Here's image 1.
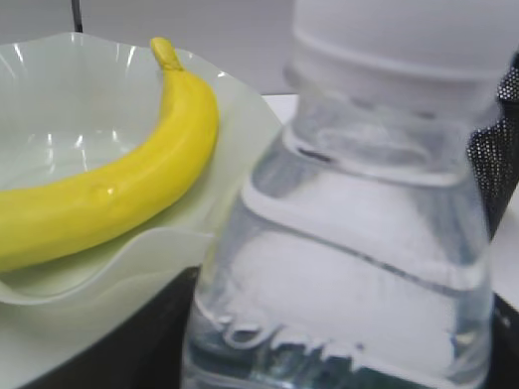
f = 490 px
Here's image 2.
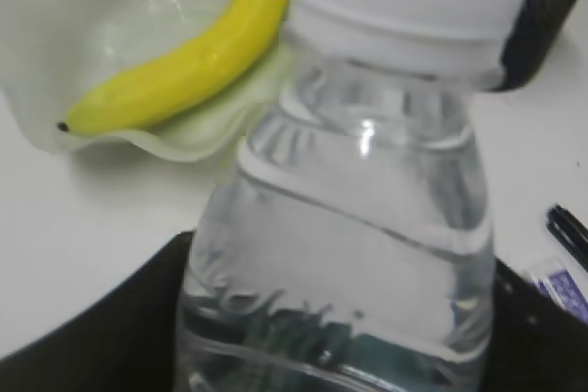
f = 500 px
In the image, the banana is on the left.
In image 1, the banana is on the left.
